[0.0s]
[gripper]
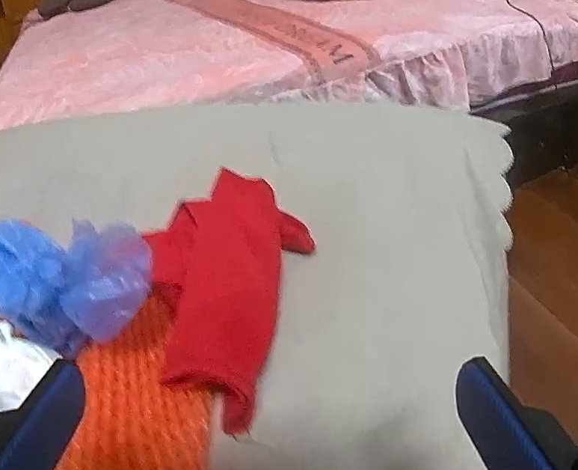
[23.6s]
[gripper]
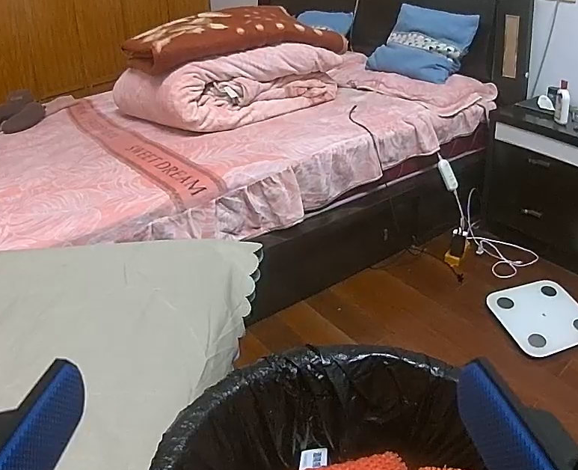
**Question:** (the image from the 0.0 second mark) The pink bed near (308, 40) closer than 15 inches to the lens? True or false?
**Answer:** False

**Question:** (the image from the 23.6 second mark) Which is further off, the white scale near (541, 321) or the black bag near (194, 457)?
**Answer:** The white scale

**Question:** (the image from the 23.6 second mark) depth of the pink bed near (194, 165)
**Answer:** 46.1 inches

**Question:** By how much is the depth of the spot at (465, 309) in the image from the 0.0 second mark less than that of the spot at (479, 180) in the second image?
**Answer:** 54.4 inches

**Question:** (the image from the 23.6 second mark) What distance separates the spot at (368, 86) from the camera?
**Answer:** 68.5 inches

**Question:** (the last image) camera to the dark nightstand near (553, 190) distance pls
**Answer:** 52.6 inches

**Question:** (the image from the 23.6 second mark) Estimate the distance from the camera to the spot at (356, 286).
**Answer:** 55.8 inches

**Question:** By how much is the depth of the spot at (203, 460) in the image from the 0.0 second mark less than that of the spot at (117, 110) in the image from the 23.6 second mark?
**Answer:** 66.2 inches

